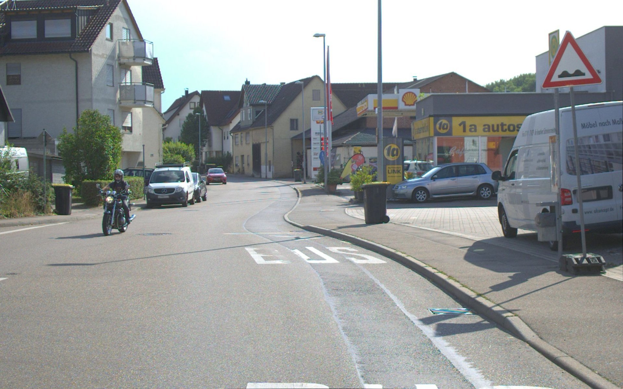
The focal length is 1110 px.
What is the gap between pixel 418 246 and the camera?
20712mm

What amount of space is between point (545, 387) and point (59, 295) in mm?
7428

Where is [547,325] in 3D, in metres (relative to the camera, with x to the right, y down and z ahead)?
(2.28, 1.29, 10.63)

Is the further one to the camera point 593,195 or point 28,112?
point 28,112

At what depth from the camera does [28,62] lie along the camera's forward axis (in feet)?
222

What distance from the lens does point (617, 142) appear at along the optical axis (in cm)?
1847

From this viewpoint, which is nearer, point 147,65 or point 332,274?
point 332,274

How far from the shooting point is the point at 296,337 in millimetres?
10322

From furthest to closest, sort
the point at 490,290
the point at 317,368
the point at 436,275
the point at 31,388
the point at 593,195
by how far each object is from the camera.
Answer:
1. the point at 593,195
2. the point at 436,275
3. the point at 490,290
4. the point at 317,368
5. the point at 31,388

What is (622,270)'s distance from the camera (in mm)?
15773

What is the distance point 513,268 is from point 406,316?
176 inches

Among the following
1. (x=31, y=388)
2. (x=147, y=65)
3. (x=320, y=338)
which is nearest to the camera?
(x=31, y=388)

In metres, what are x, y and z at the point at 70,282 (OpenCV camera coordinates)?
(-3.32, 1.27, 15.41)

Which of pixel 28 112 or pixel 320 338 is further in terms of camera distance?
pixel 28 112

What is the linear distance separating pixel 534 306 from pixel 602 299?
37.8 inches

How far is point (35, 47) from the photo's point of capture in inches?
2631

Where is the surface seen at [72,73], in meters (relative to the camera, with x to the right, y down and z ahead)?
(-14.34, -7.05, 67.16)

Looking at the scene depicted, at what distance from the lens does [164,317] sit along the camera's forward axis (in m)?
11.7

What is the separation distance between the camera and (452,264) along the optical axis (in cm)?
1710

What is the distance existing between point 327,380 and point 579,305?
4.56 m

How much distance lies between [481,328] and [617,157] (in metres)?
8.21

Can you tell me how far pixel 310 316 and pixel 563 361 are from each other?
3.44 meters

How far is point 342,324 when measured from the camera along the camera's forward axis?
445 inches
